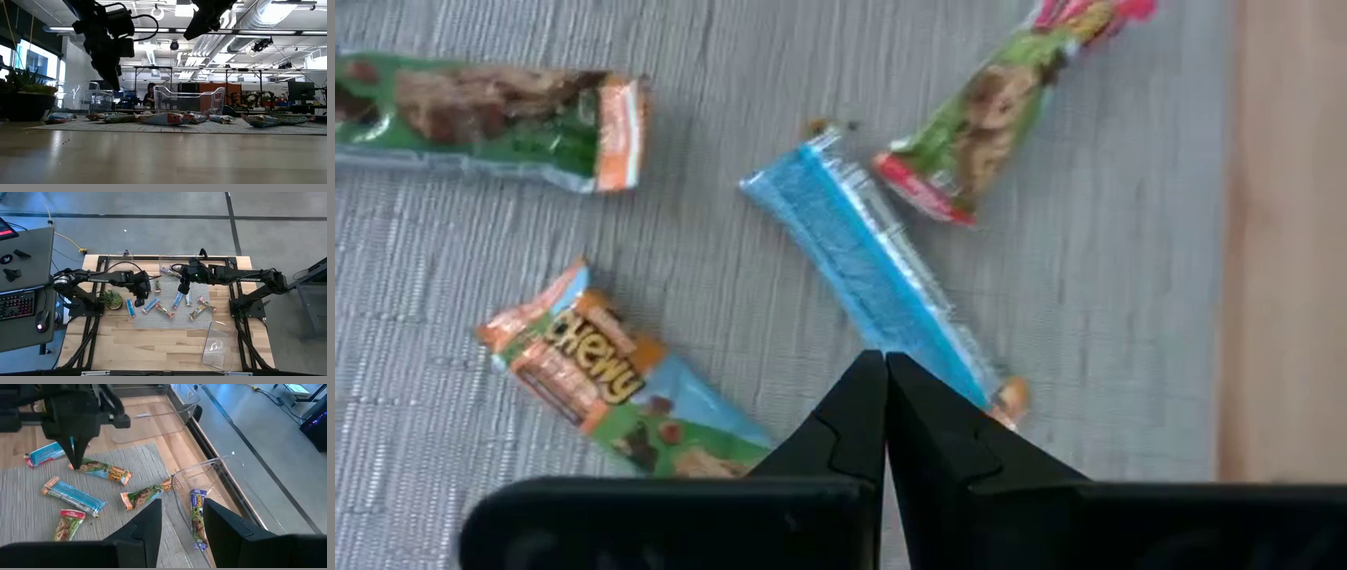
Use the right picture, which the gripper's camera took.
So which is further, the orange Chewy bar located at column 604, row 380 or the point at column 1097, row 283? the point at column 1097, row 283
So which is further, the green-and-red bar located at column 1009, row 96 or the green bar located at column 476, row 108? the green-and-red bar
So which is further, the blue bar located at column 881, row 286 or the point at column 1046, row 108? the point at column 1046, row 108
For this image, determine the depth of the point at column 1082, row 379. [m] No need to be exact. roughly 0.20 meters
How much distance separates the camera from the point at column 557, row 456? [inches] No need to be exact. roughly 6 inches
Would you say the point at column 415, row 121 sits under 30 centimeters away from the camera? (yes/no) yes
